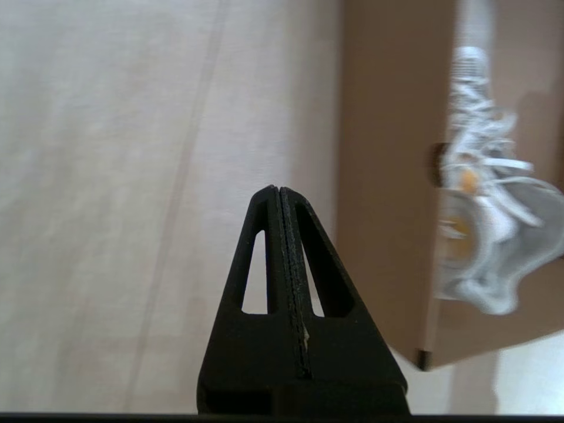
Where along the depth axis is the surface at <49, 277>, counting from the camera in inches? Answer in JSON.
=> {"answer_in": 10.1}
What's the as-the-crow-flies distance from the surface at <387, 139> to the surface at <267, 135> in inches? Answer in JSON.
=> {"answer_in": 3.7}
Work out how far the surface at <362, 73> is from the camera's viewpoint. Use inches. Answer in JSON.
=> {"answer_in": 11.4}
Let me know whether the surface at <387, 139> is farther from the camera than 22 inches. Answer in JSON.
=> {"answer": false}
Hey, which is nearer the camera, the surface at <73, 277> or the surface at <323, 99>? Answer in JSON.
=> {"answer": "surface at <73, 277>"}
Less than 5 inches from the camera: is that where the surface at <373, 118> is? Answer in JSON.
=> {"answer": false}
